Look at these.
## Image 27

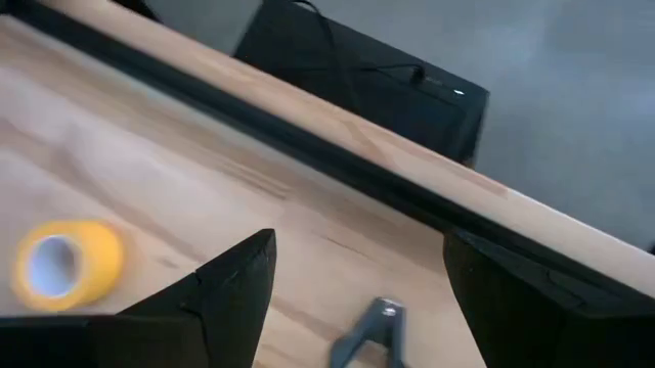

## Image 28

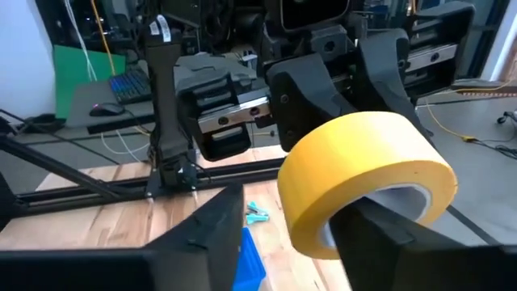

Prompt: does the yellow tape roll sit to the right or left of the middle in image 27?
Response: left

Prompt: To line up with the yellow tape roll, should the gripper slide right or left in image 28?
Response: right

